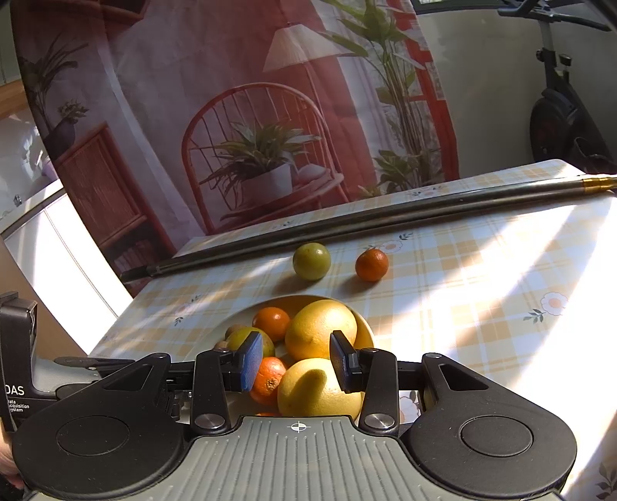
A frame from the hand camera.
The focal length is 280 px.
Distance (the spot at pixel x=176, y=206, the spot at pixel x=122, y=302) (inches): 32.2
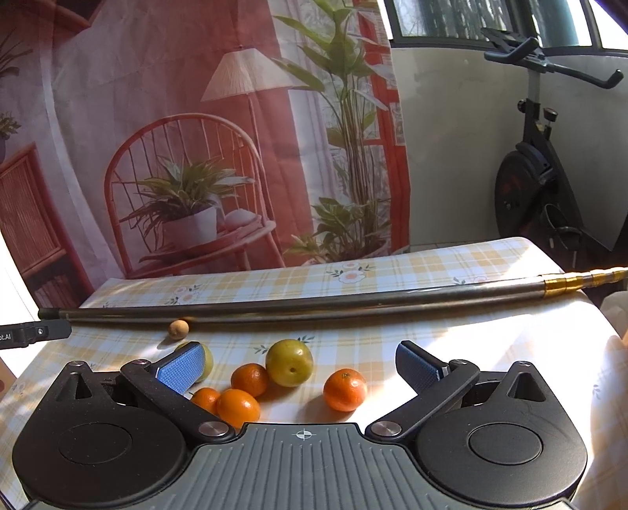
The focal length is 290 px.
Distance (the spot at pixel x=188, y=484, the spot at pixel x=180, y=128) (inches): 28.0
